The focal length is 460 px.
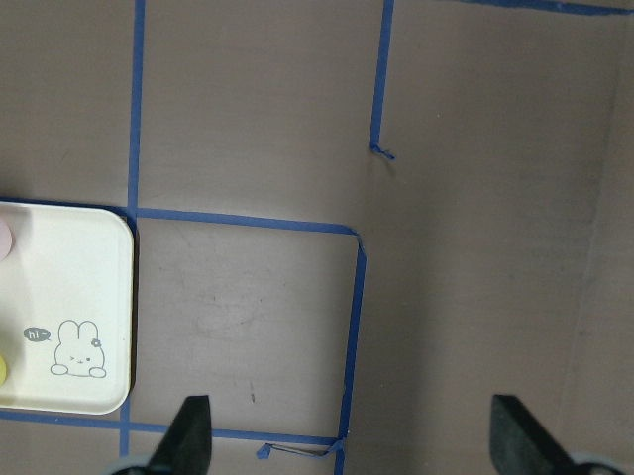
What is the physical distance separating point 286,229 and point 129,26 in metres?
0.249

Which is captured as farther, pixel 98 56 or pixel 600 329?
pixel 600 329

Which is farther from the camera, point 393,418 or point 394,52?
point 393,418

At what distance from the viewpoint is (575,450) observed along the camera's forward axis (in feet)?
1.707

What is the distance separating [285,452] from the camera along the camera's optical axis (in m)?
0.517

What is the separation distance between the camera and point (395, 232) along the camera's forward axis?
47.6 centimetres

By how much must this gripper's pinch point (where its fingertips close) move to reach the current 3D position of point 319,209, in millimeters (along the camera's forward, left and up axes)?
(312, 14, 87)

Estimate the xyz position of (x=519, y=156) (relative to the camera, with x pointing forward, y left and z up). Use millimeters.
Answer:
(465, -201, 81)

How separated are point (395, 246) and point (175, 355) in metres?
0.264

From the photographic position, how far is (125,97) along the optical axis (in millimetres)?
453

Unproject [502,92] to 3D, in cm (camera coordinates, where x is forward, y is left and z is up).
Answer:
(45.5, -18.0, 14.4)

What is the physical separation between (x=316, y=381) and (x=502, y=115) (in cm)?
34.0

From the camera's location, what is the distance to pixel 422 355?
49.9 cm

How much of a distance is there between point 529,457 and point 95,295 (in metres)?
0.468

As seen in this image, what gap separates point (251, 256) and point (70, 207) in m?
0.190

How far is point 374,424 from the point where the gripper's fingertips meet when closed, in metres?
0.385

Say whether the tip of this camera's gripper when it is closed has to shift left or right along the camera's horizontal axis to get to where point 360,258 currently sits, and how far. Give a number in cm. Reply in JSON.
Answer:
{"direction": "right", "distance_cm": 2.9}

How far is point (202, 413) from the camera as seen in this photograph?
0.440ft

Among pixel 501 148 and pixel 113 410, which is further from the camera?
pixel 113 410

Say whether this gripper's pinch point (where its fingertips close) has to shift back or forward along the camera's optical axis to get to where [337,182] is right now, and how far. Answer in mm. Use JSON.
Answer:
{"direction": "forward", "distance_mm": 307}

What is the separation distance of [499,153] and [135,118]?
1.207 ft

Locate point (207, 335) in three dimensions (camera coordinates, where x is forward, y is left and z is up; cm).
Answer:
(49.3, 12.3, -10.7)

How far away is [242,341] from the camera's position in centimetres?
49.5

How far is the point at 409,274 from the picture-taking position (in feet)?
1.588

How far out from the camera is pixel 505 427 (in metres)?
0.134
